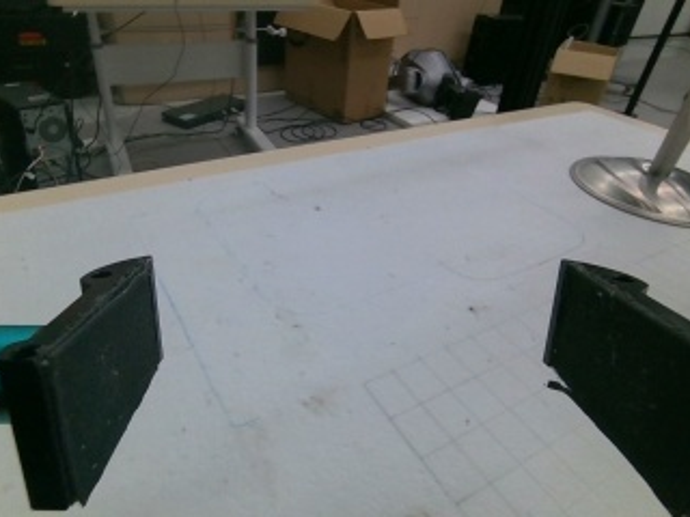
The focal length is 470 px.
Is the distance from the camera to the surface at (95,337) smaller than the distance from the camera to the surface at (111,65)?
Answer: yes
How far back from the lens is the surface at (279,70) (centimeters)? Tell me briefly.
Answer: The depth is 265.9 cm.
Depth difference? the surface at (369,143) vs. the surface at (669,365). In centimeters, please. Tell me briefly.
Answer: 45.8 cm more distance.
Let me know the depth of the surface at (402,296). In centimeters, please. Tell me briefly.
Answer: About 31.5 cm.
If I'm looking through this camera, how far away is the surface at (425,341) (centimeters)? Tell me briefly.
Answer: Somewhere near 28.4 cm.
